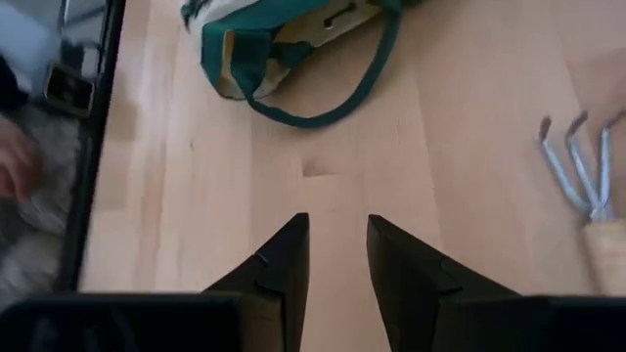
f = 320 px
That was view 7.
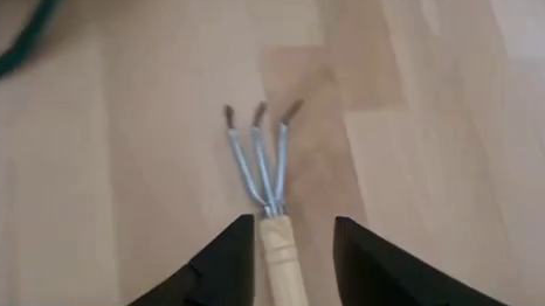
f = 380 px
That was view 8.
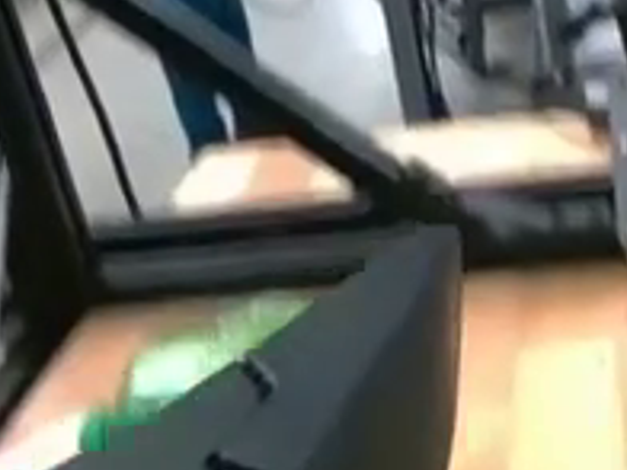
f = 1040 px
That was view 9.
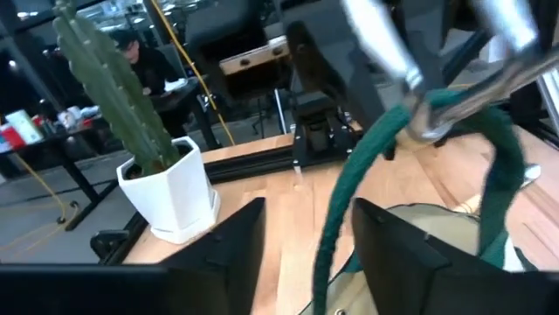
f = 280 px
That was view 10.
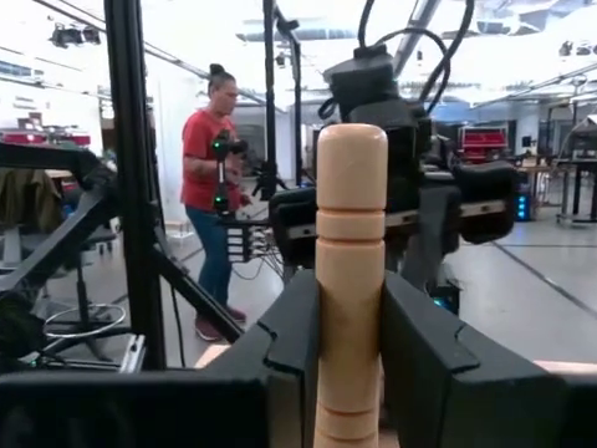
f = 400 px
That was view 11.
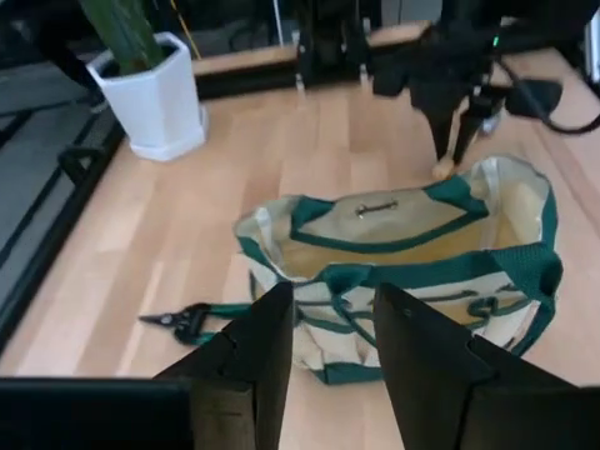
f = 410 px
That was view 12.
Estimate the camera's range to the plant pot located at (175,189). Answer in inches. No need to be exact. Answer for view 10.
I'd say 17 inches.

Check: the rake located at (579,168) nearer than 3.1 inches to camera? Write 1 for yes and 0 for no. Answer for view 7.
0

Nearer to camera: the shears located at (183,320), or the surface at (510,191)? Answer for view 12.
The surface at (510,191), I think.

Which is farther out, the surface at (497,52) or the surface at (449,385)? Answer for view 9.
That's the surface at (497,52).

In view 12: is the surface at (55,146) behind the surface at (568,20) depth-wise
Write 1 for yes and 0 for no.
1

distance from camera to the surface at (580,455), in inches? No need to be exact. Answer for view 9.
Looks like 16 inches.

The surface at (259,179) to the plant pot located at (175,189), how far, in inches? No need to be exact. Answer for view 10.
~8 inches

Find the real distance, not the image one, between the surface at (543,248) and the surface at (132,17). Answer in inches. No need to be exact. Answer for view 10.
Roughly 140 inches in a straight line.

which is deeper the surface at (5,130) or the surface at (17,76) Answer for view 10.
The surface at (17,76) is the farther one.

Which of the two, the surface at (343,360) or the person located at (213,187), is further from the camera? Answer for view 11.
Farther: the person located at (213,187)

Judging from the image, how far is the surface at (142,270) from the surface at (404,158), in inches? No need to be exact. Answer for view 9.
Looks like 6 inches.

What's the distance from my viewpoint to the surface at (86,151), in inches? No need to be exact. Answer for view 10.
Depth: 149 inches.

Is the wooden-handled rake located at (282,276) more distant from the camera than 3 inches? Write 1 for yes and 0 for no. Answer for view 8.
1

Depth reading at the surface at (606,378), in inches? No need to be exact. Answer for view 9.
Somewhere near 17 inches.

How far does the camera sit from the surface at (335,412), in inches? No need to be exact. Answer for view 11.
Estimated at 4 inches.

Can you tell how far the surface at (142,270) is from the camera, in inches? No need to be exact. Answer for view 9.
I'd estimate 23 inches.

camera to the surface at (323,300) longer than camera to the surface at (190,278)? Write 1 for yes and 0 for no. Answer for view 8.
1

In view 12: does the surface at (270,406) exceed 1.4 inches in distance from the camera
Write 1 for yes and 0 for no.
1

